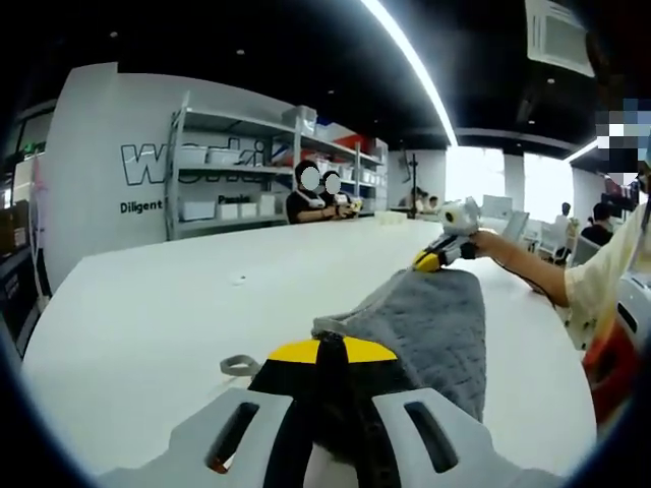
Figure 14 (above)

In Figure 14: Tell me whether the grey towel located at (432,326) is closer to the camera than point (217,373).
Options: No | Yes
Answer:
No
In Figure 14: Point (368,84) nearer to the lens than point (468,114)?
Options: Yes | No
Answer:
Yes
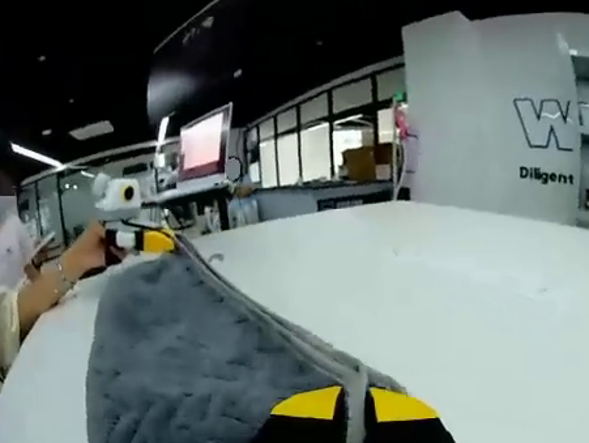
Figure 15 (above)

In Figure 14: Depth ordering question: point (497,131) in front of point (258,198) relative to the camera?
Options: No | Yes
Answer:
No
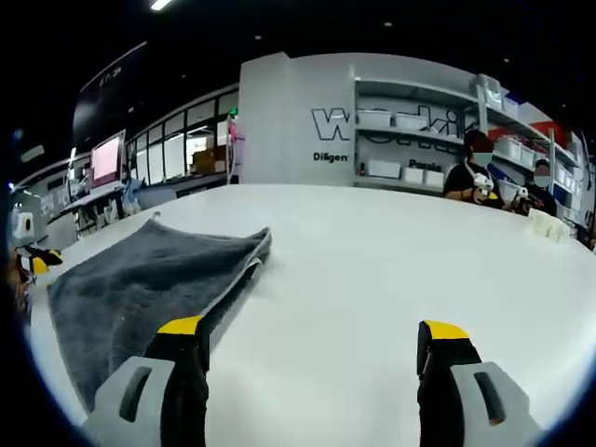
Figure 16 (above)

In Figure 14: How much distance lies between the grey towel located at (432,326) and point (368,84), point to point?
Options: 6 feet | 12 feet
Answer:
12 feet
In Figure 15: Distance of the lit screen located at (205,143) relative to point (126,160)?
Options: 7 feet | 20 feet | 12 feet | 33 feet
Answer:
20 feet
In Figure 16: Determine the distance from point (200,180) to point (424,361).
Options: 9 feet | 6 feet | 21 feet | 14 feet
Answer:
9 feet
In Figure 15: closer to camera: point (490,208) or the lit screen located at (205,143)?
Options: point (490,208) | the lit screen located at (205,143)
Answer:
the lit screen located at (205,143)
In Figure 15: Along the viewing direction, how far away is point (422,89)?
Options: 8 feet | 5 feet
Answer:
8 feet
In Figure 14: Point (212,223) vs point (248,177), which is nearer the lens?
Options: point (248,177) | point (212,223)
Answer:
point (212,223)
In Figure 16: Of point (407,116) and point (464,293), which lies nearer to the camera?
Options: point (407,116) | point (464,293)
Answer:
point (464,293)
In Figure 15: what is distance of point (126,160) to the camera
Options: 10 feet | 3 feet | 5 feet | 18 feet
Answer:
18 feet
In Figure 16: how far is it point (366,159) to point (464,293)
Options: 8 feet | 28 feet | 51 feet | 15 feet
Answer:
8 feet
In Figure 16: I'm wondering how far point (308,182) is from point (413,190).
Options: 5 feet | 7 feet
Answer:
5 feet
